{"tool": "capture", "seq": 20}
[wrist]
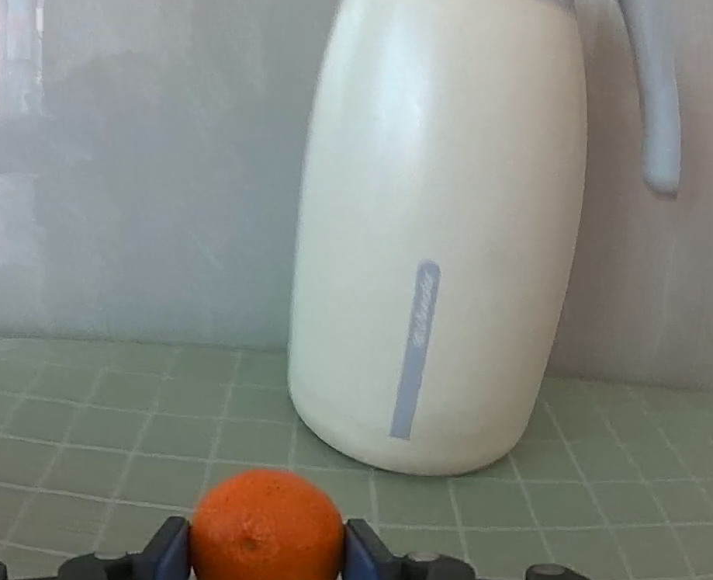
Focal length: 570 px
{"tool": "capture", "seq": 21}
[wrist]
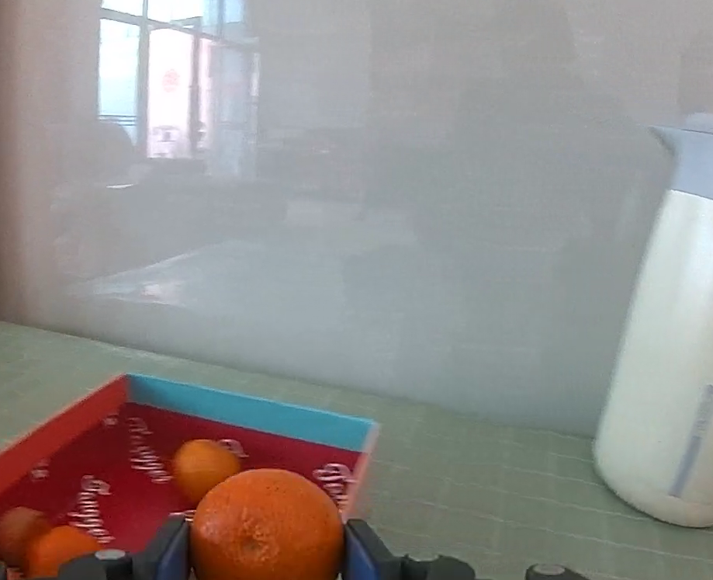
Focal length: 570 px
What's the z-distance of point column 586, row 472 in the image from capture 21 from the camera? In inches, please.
About 15.4 inches from the camera.
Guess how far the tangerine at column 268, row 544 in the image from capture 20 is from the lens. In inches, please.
4.2 inches.
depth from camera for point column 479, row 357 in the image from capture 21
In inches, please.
Close to 19.2 inches.
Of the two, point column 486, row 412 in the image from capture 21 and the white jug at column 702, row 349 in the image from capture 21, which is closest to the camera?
Going with the white jug at column 702, row 349 in the image from capture 21.
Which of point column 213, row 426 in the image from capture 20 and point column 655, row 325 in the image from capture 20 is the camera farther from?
Point column 655, row 325 in the image from capture 20 lies farther out.
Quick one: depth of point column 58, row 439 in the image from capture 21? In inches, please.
I'd estimate 11.1 inches.
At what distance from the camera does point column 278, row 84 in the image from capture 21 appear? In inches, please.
Around 19.5 inches.
